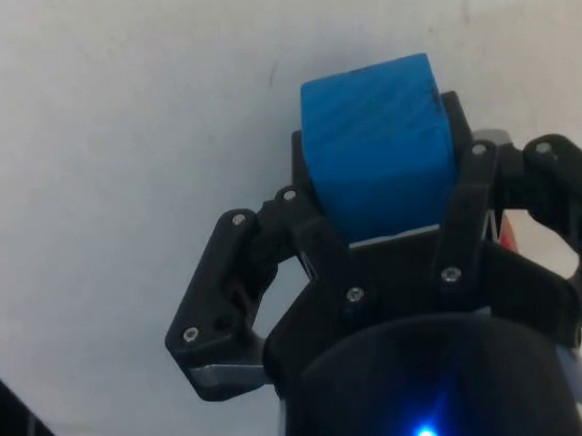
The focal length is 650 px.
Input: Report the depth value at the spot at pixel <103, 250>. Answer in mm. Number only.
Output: 430
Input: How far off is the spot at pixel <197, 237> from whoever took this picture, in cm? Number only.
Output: 41.5
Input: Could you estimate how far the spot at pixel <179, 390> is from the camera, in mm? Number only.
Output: 524
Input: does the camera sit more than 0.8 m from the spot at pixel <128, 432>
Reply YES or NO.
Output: NO
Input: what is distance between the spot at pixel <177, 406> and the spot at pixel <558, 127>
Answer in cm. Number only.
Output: 36.6
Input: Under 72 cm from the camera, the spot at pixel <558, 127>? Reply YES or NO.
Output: YES
